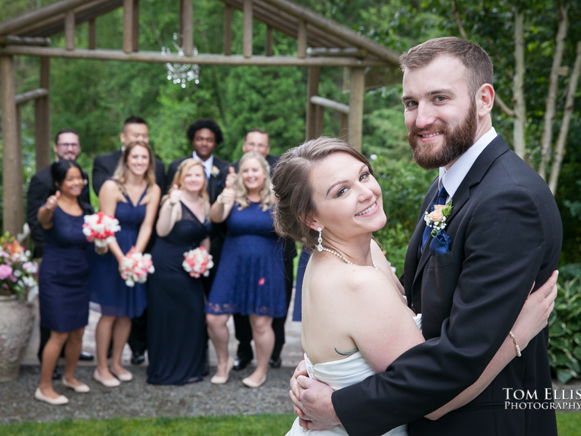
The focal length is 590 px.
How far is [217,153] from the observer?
1978cm

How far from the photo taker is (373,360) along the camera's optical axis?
1.98 m

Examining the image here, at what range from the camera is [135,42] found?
21.4ft

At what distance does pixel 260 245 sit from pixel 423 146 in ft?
12.8

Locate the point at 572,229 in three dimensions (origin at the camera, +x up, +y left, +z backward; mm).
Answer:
(-154, -3905, -8163)

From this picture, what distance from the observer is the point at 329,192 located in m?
2.11

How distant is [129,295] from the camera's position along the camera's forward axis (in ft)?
19.3

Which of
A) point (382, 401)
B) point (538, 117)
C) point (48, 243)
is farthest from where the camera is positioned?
point (538, 117)

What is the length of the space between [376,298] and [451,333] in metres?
0.29

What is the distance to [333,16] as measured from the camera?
1850cm

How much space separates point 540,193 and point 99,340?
503cm

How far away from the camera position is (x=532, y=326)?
187 cm

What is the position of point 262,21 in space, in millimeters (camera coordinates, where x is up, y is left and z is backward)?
(2698, 385, -8085)

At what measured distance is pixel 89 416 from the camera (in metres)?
5.10

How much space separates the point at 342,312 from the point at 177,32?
19175 mm

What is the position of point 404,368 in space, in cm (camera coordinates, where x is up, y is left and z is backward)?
(-47, -35, -183)

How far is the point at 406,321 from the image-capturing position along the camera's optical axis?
196cm

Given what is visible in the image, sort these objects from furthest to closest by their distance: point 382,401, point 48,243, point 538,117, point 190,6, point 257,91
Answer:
point 257,91 > point 538,117 > point 190,6 > point 48,243 > point 382,401

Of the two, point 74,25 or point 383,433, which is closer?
point 383,433

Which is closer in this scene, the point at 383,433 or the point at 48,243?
the point at 383,433

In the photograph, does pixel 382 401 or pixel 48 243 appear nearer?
pixel 382 401

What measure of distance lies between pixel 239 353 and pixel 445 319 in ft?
16.0

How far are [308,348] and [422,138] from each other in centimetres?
87
